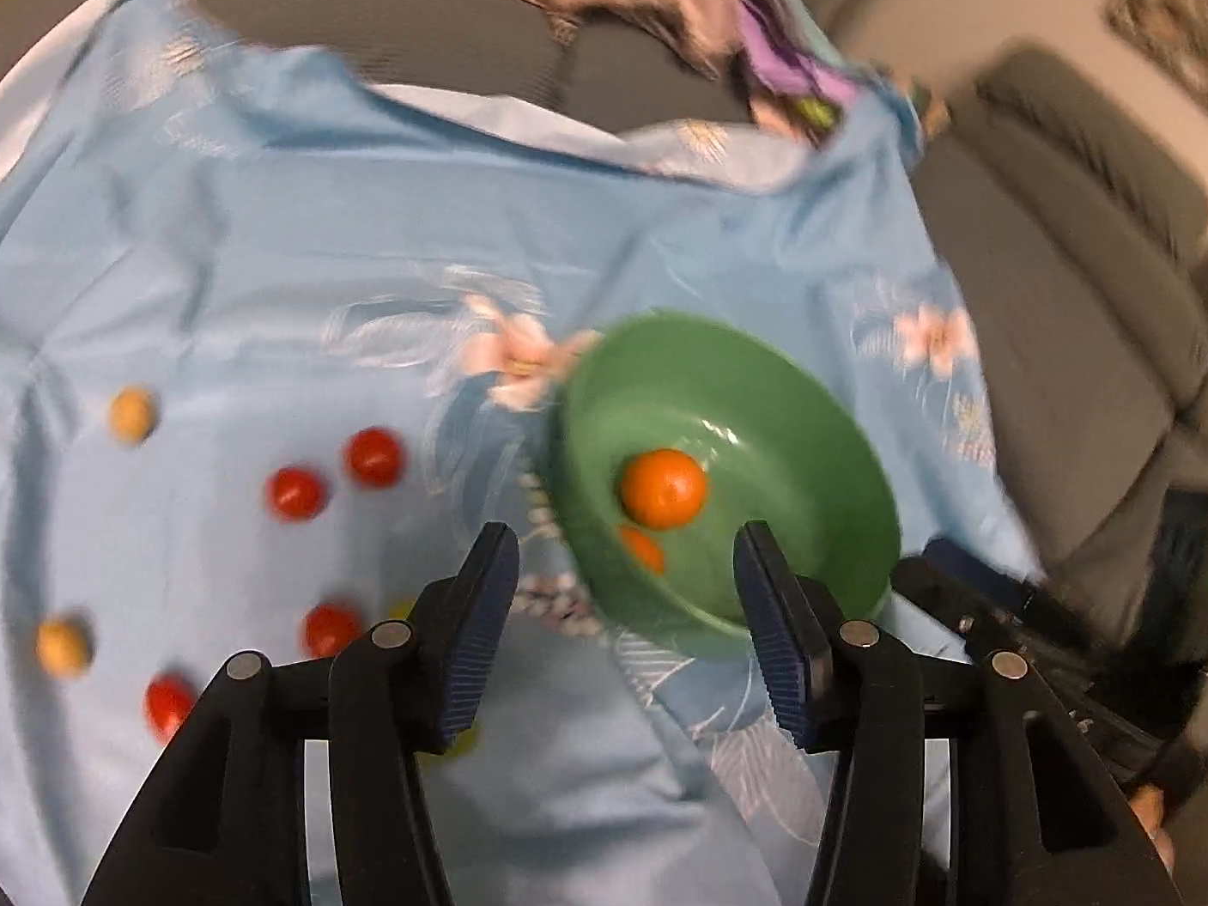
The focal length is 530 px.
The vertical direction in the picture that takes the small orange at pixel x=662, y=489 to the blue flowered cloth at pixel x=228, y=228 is up.
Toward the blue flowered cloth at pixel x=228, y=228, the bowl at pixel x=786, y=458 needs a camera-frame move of 40.1 cm left, 16.5 cm up and 7.5 cm back.
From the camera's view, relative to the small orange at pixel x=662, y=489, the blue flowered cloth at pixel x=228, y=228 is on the left.
